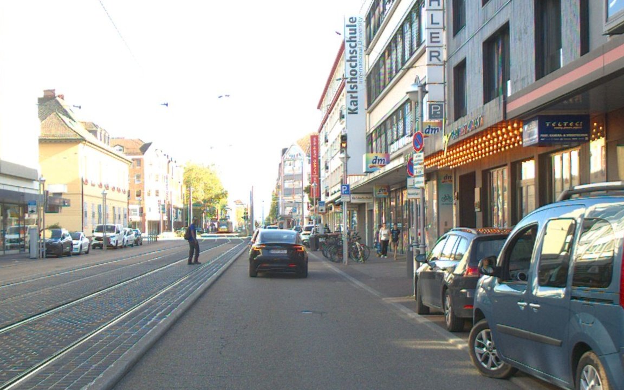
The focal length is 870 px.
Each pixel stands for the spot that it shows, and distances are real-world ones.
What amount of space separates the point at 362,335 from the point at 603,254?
644cm

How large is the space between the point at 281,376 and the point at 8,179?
50360mm

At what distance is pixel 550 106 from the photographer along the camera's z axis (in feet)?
54.1

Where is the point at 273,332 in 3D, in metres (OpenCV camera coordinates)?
(-0.57, 1.92, 12.75)

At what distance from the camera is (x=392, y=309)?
1682cm

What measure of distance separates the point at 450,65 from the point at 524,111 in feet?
46.9

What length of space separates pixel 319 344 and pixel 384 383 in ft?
9.20

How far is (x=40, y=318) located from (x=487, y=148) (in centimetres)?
1371

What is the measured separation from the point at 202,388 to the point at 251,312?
24.3 feet

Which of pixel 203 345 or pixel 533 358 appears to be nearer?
pixel 533 358

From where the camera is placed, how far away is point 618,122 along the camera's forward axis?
16.8 metres

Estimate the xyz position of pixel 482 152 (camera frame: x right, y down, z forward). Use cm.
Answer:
(507, -120, 2618)

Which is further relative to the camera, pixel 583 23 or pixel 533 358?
pixel 583 23

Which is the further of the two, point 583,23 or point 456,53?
point 456,53

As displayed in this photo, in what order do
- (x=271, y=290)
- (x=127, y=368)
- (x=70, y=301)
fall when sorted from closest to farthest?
(x=127, y=368), (x=70, y=301), (x=271, y=290)

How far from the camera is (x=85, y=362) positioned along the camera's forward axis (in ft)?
31.0

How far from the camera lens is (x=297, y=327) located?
1330cm

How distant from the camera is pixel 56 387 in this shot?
25.9 feet

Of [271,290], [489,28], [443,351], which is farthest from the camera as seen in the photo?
[489,28]

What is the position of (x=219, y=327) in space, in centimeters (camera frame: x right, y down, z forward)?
(-143, 195, 1345)

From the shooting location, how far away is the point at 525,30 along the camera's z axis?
2196cm

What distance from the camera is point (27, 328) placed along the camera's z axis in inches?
512

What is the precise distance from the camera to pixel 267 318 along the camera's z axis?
582 inches
